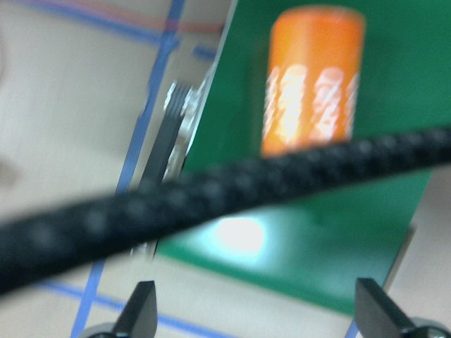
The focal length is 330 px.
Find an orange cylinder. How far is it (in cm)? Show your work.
Pixel: (317, 40)
Edge pixels: (267, 78), (357, 86)
Apparent span = sqrt((357 - 267)^2 + (86 - 78)^2) = 90 px
Real span ≈ 5.1 cm
Depth = focal length * real span / apparent span = 330 * 5.1 / 90 = 18.7 cm
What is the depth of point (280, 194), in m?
0.19
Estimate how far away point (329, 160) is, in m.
0.18
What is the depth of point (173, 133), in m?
0.23
